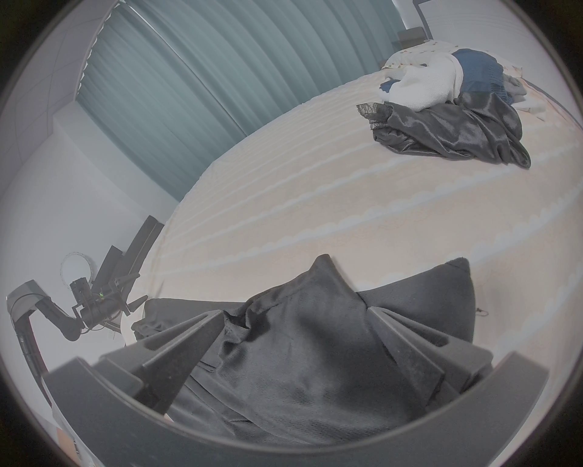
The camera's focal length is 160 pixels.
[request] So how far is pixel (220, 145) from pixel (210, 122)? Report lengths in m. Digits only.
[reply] 0.274
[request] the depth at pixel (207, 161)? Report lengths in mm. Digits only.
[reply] 1644
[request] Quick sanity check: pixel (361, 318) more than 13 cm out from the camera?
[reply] No
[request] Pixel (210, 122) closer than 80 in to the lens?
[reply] Yes
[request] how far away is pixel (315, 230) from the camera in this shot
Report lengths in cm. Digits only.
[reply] 19.0
